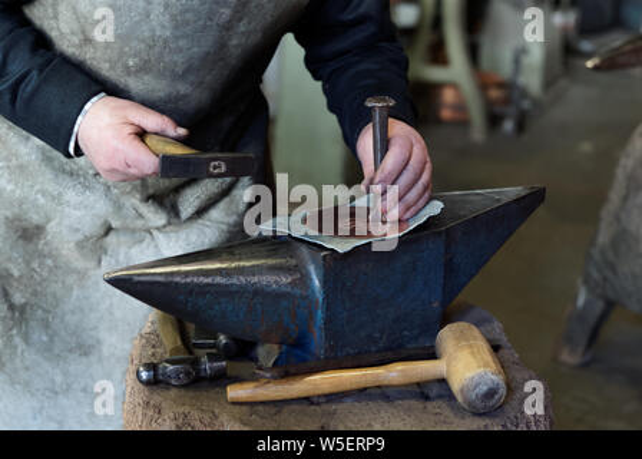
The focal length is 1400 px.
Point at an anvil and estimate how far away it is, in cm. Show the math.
Location: (337, 281)
Opposite edges: (113, 286), (539, 204)
Span in pixels = sqrt((539 - 113)^2 + (286 - 204)^2) = 434 px
Actual span: about 48.2 cm
Depth = focal length * actual span / span in pixels = 1400 * 48.2 / 434 = 155.5 cm
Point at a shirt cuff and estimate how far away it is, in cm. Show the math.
Location: (79, 122)
Opposite edges: (69, 154), (102, 92)
Span in pixels = sqrt((102 - 69)^2 + (154 - 92)^2) = 70 px
Actual span: about 7.8 cm
Depth = focal length * actual span / span in pixels = 1400 * 7.8 / 70 = 156.0 cm
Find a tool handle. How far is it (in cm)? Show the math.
Location: (337, 380)
Opposite edges: (228, 395), (443, 369)
Span in pixels = sqrt((443 - 228)^2 + (395 - 369)^2) = 217 px
Actual span: about 23.3 cm
Depth = focal length * actual span / span in pixels = 1400 * 23.3 / 217 = 150.3 cm
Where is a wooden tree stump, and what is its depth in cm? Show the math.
Location: (330, 409)
Opposite edges: (123, 409), (549, 396)
Span in pixels = sqrt((549 - 123)^2 + (409 - 396)^2) = 426 px
Actual span: about 45.6 cm
Depth = focal length * actual span / span in pixels = 1400 * 45.6 / 426 = 149.9 cm
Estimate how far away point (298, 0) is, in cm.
163.7
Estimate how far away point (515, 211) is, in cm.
167.5
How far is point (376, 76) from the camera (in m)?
1.742
